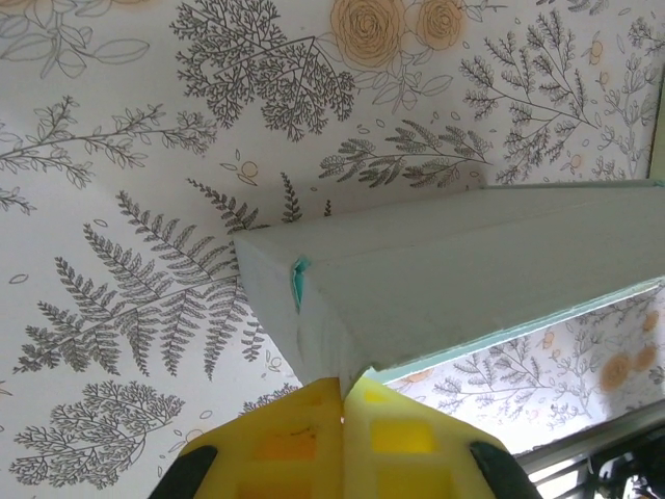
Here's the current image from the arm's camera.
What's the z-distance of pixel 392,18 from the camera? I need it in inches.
7.8 inches

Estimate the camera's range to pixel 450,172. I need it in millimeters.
235 millimeters

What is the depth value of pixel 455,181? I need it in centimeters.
23.8 centimeters

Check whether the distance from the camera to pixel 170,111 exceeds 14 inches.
No

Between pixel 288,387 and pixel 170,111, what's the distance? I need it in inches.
6.1 inches

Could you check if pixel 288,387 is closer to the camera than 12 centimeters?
No

